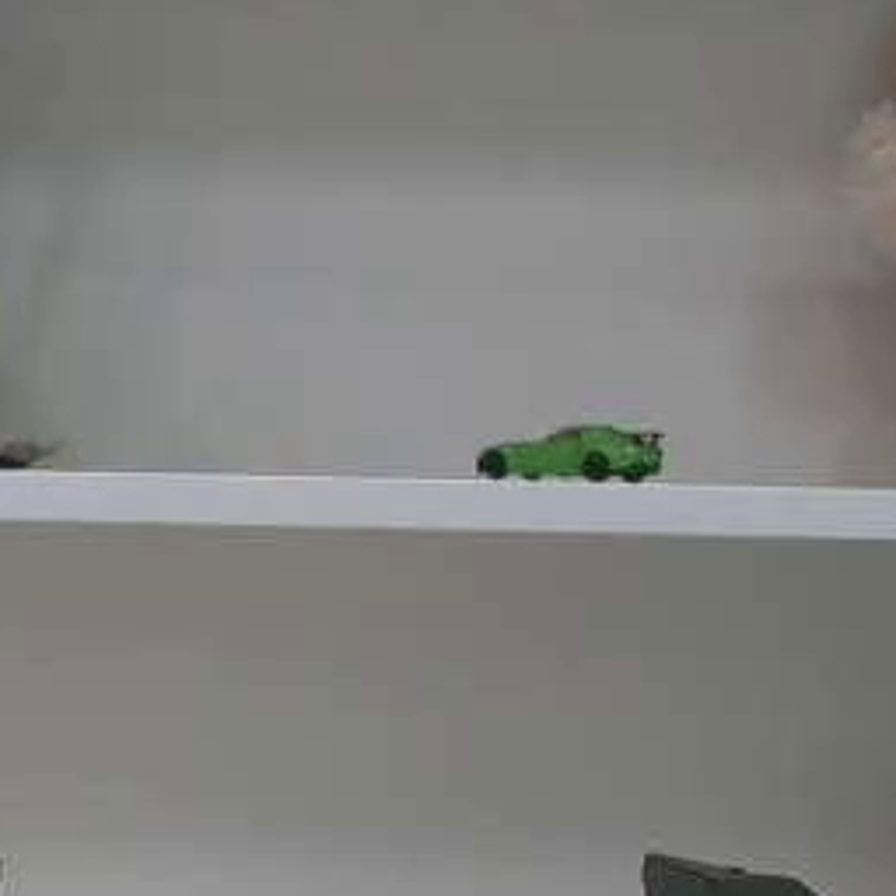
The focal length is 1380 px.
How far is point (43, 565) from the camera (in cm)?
74.5
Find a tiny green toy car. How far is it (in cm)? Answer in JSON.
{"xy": [586, 449], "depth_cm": 58.9}
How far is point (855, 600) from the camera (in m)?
0.744
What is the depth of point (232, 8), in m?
0.724
